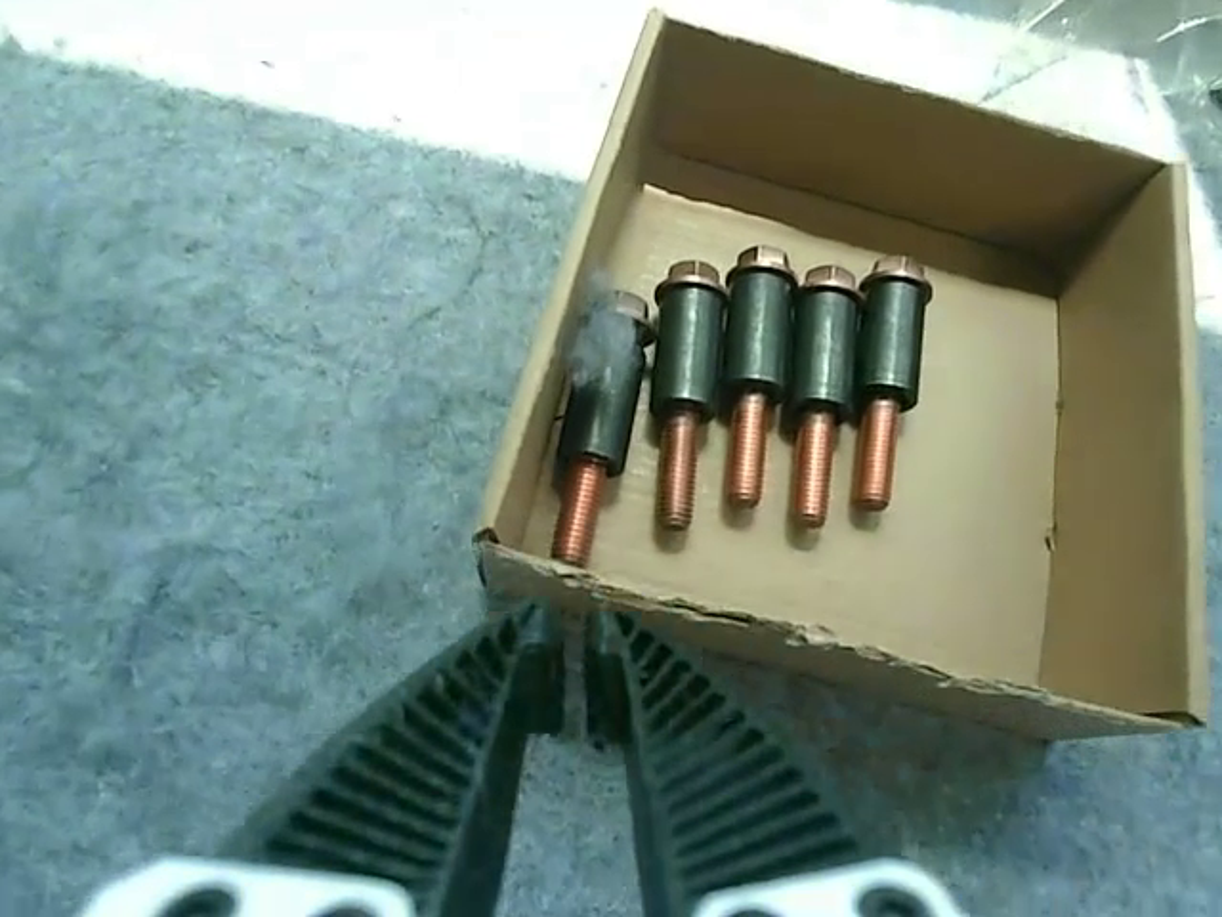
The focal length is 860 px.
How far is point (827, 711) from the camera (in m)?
0.214
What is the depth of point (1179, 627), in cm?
18.5
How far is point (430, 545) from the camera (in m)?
0.215
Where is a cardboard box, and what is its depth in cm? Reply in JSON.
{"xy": [1024, 591], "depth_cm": 23.3}
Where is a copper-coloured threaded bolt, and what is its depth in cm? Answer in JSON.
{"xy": [816, 430], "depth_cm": 23.0}
